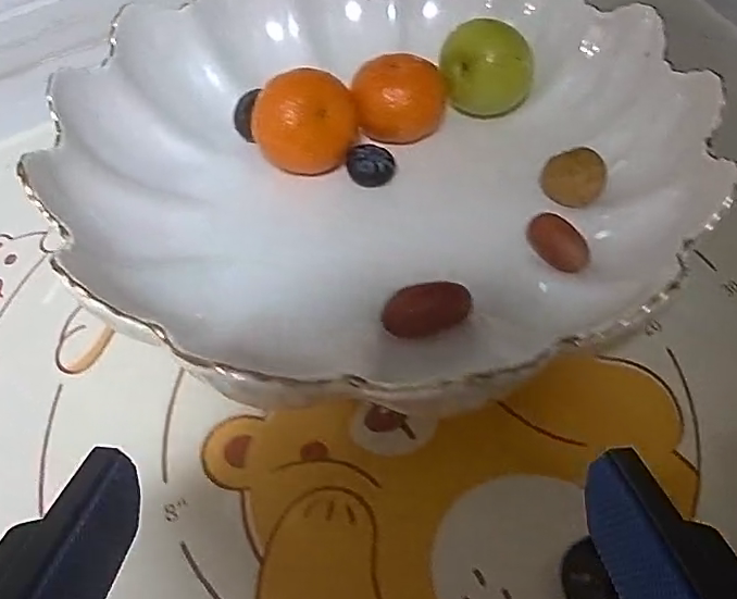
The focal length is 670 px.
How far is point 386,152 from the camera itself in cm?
29.2

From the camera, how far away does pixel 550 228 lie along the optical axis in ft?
0.840

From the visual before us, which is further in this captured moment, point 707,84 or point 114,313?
point 707,84

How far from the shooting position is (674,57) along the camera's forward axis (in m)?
0.380

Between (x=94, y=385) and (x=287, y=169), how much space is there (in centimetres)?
12.5

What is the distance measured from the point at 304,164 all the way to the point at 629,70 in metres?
0.158

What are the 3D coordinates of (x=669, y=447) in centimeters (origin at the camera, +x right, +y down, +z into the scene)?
(10.8, 5.4, 22.0)

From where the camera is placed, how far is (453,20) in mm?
334

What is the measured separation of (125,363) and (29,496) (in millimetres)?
66

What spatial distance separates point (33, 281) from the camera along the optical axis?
28.1 cm

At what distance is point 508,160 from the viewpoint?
303 mm

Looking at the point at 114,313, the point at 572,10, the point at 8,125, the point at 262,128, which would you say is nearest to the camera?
the point at 114,313

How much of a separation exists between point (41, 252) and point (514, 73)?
0.242 m

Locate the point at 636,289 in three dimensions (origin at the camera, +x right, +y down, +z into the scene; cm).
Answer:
(9.0, -0.3, 21.1)

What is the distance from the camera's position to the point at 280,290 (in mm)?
262

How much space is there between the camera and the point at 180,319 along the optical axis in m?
0.229

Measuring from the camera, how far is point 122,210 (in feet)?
0.871

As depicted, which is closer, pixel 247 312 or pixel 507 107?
pixel 247 312

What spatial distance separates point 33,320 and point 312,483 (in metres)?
0.146

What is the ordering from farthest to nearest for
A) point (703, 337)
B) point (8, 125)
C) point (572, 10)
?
1. point (8, 125)
2. point (572, 10)
3. point (703, 337)

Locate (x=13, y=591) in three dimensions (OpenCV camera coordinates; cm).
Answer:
(-4.7, 3.9, 7.4)

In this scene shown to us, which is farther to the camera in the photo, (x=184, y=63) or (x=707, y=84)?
(x=184, y=63)

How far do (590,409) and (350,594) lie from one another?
0.353 ft
